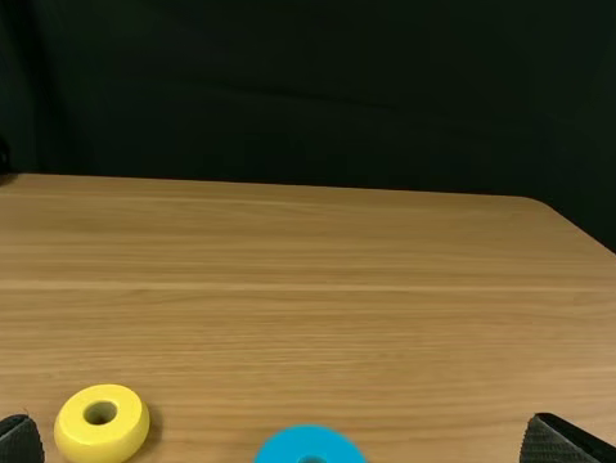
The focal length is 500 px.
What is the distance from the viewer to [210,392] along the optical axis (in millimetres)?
307

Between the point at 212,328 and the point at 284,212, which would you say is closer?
the point at 212,328

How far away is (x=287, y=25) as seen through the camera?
632 millimetres

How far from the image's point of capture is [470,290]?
0.464 metres

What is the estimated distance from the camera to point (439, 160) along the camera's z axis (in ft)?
2.413

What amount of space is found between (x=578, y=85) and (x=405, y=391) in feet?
1.903

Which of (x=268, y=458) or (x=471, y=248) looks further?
(x=471, y=248)

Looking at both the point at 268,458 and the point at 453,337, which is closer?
the point at 268,458

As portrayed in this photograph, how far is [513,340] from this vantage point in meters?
0.403

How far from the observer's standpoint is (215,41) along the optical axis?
24.65 inches

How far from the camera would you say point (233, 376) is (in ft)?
1.064

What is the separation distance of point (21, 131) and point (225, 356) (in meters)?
0.483

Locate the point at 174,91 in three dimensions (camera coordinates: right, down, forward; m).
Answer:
(-0.172, -0.179, 0.641)

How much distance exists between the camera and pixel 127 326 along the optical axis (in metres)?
0.354

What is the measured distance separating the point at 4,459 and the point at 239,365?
26.0cm

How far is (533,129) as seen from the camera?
2.416 ft

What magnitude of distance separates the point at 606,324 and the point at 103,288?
0.428m

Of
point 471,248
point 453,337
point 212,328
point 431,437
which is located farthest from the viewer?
point 471,248

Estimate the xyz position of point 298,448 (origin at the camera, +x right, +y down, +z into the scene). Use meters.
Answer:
(-0.005, 0.114, 0.256)

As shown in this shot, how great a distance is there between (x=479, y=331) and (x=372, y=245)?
0.149 meters

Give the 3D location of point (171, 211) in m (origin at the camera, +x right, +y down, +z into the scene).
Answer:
(-0.146, -0.021, 0.529)

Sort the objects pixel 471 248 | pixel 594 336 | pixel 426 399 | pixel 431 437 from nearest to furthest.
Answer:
pixel 431 437, pixel 426 399, pixel 594 336, pixel 471 248

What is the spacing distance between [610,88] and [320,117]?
408 mm
